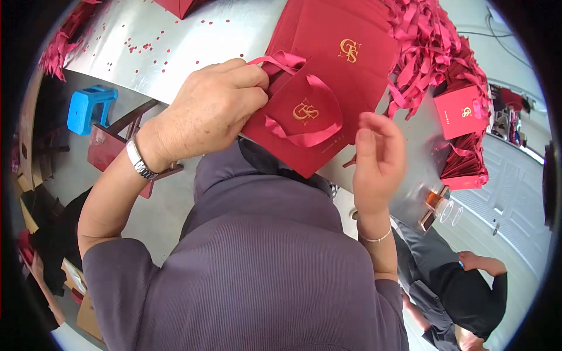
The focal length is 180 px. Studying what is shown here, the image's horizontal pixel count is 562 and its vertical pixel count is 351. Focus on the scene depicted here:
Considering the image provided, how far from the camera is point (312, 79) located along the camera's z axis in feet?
0.545

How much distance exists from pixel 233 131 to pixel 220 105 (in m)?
0.040

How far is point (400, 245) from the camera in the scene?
1030 millimetres

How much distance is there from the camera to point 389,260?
252 mm

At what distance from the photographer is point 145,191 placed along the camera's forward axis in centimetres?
48.4

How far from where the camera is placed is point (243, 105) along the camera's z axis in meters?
0.141

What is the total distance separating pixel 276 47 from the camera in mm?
164

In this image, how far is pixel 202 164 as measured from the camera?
1.114ft

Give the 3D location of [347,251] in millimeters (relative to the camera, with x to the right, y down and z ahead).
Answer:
(80, 84, 203)

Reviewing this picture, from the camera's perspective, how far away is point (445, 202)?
0.350 metres

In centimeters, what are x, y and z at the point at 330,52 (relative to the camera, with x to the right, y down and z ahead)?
(5.7, -16.0, 16.9)

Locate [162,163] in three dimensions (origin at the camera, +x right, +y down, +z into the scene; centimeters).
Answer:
(-11.9, -2.0, 14.5)

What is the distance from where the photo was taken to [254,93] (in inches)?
5.73
